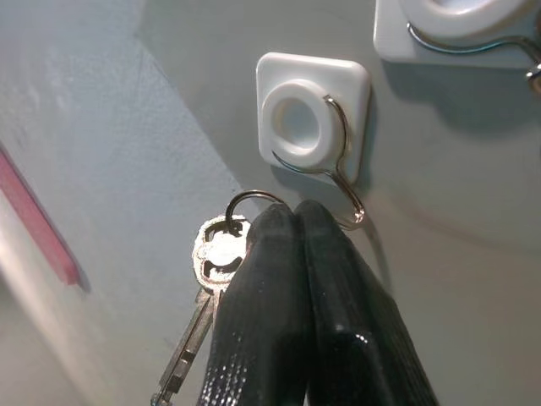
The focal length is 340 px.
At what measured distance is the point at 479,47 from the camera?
0.238 ft

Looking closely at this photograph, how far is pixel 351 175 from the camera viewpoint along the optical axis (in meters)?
0.115

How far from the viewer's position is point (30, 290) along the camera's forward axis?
2.636 ft

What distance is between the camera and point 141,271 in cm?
30.6

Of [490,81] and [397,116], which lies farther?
[397,116]

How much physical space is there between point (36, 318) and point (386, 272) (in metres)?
1.055

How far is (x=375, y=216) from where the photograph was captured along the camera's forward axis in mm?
117

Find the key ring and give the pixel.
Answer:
(244, 203)

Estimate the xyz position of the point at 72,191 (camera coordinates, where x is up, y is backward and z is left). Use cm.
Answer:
(0.7, -34.5, 20.1)

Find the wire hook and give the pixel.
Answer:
[338,169]

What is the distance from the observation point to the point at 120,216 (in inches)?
11.33

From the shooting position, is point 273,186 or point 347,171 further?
point 273,186

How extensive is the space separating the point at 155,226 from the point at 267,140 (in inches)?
6.02

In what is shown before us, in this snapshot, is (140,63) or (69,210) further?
(69,210)

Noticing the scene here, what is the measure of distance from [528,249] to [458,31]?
2.30 inches

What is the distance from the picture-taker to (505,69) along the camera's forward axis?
7.5 cm

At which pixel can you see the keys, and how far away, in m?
(211, 280), 0.105 m

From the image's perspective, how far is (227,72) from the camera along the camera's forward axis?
137mm

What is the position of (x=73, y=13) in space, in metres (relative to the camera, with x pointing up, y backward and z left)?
(0.113, -0.207, 0.119)
